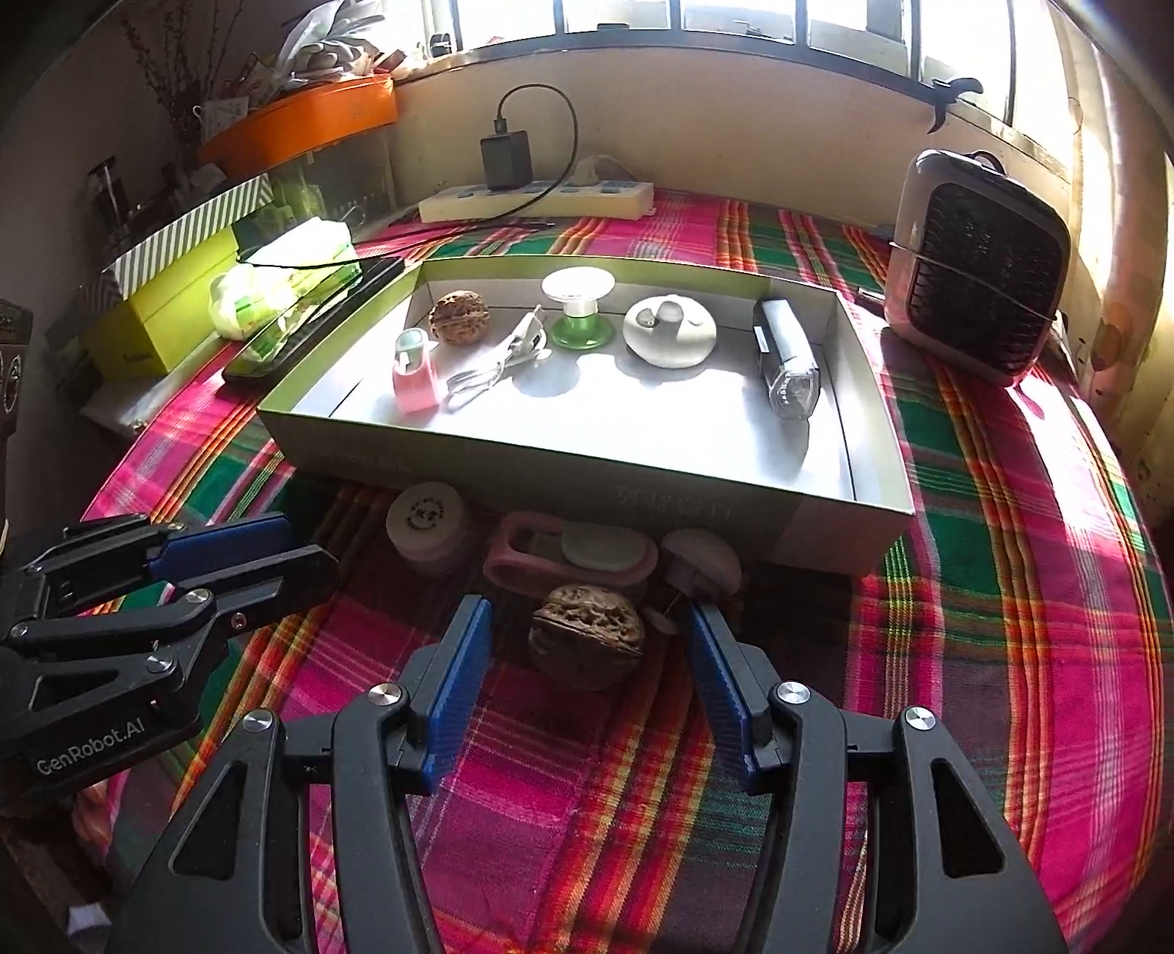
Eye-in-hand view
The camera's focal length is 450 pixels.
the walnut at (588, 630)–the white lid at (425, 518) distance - 0.064 m.
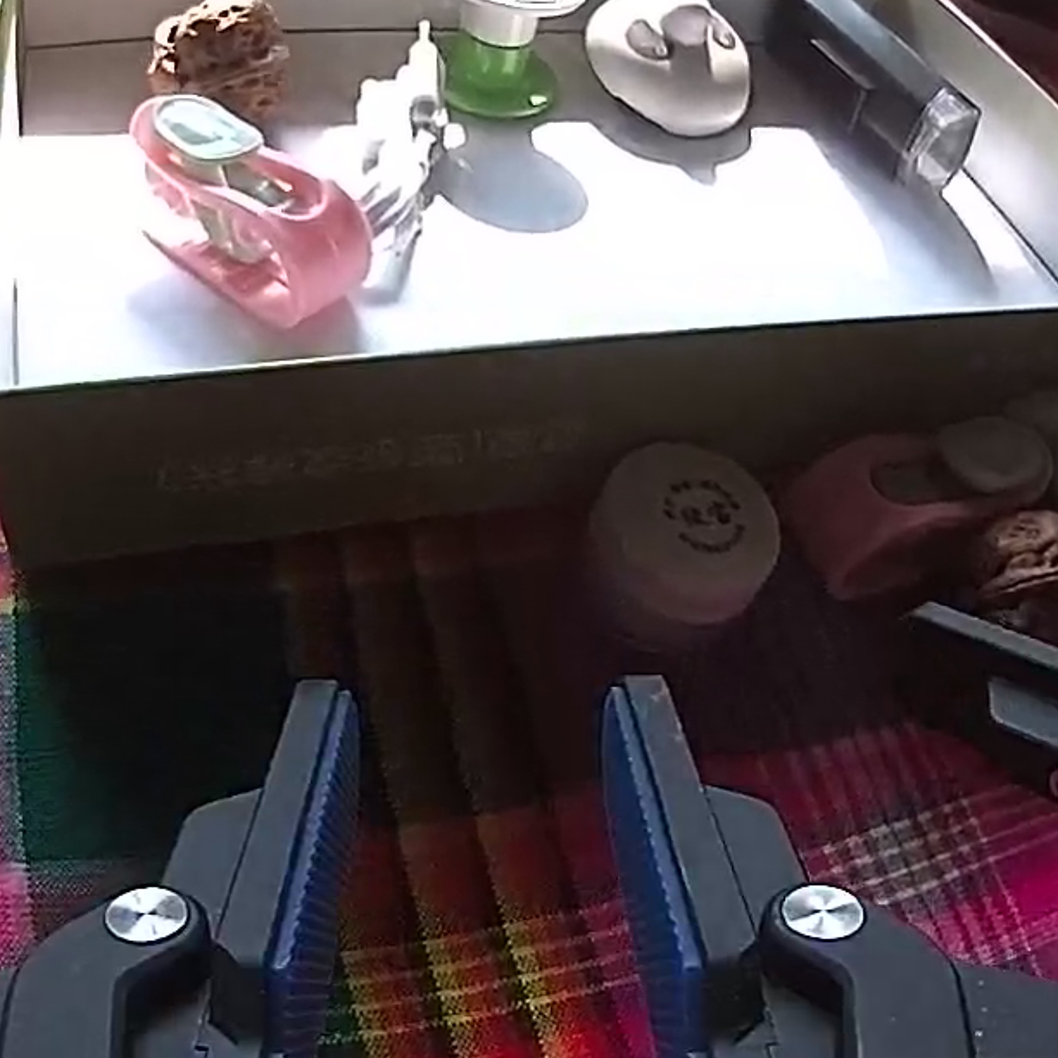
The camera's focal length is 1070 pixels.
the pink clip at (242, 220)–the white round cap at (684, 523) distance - 0.083 m.
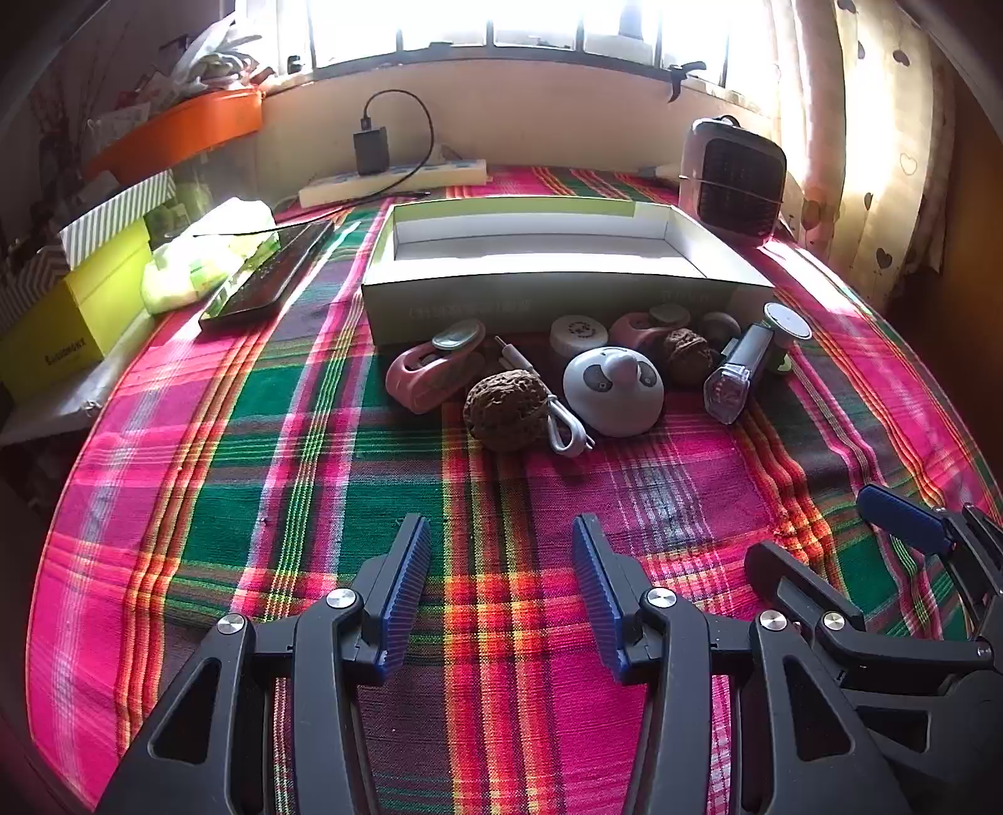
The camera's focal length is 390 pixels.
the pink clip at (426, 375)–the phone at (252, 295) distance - 0.183 m.
